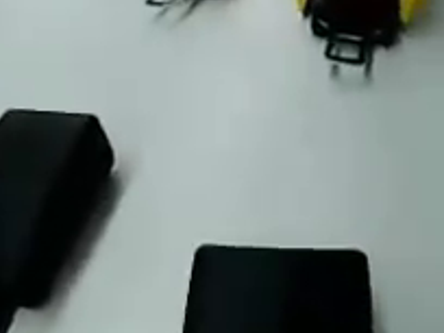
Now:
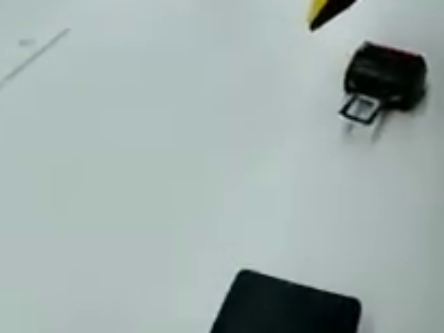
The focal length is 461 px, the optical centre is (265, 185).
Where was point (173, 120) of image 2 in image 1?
[13, 34]
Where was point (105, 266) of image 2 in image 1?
out of view
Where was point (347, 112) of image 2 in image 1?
[160, 0]
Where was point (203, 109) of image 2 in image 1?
[39, 22]
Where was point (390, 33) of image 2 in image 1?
out of view
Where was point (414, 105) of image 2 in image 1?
out of view
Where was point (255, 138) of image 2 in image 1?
[77, 34]
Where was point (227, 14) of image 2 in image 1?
out of view
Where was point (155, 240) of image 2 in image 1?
out of view
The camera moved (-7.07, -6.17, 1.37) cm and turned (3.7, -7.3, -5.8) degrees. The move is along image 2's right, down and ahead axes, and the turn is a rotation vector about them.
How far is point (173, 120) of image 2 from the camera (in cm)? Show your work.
In image 1: (13, 34)
Lens distortion: too large to triangulate
Depth ≈ 29.1 cm
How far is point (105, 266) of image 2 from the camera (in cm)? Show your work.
In image 1: out of view, so can't triangulate
Depth ≈ 20.9 cm
